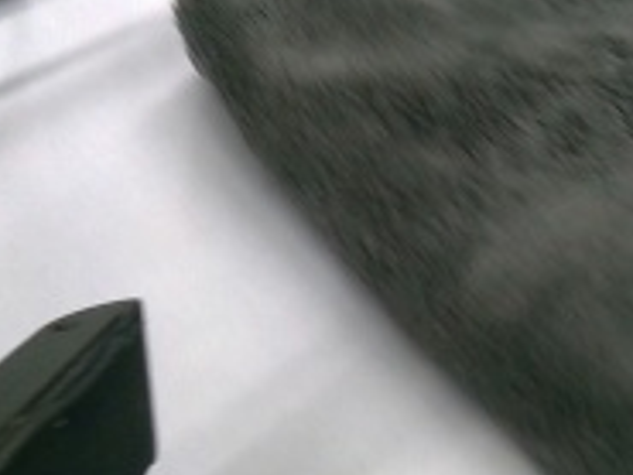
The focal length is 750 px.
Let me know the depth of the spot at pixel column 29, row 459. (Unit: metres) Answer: 0.067 meters
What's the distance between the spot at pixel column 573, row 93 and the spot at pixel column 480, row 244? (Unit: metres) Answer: 0.047 meters
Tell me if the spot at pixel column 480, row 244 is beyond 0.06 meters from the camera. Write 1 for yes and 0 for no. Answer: 1
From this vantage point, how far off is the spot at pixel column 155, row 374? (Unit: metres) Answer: 0.154 meters
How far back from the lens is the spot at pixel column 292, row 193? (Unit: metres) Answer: 0.178 meters
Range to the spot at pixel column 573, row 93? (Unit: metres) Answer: 0.175 meters
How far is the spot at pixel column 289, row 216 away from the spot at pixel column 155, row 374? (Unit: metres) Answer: 0.047 meters
